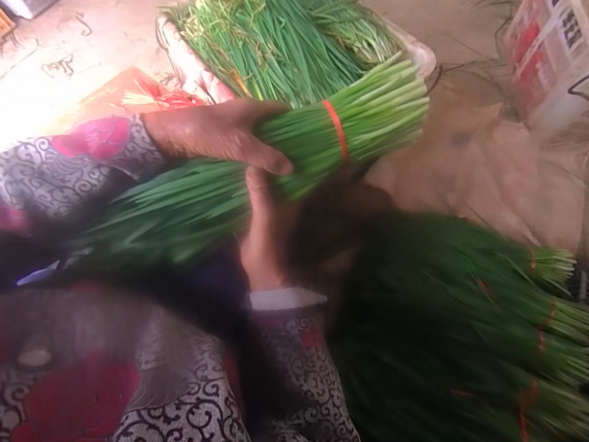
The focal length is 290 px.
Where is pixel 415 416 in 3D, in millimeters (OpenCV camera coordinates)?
(230, 369, 552)

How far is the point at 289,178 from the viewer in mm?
328

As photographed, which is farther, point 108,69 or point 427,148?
point 108,69

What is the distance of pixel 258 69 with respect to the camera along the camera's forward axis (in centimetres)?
67.6

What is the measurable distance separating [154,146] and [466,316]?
0.663 m

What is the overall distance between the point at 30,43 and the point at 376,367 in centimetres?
207.4

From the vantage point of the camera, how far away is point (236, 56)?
0.722 m

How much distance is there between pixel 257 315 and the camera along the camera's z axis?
325 mm

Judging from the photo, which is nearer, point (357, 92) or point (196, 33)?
point (357, 92)

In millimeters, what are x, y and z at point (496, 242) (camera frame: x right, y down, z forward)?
(517, 55, 747)

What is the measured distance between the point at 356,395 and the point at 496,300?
36.6 centimetres

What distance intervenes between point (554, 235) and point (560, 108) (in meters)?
0.389

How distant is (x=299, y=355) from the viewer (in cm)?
31.0

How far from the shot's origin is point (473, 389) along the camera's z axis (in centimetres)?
58.6

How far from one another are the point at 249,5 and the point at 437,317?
818mm

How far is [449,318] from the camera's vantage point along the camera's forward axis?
2.046ft

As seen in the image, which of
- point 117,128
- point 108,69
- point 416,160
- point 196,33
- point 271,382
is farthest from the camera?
point 108,69

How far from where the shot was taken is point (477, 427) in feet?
1.798

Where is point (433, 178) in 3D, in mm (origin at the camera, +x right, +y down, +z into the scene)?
(449, -139, 943)

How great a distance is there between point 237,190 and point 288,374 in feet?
0.663

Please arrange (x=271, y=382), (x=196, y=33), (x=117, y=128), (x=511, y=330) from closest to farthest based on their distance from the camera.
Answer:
(x=117, y=128) < (x=271, y=382) < (x=511, y=330) < (x=196, y=33)

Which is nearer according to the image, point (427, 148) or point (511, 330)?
point (511, 330)

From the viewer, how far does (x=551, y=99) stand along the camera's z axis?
0.919 metres
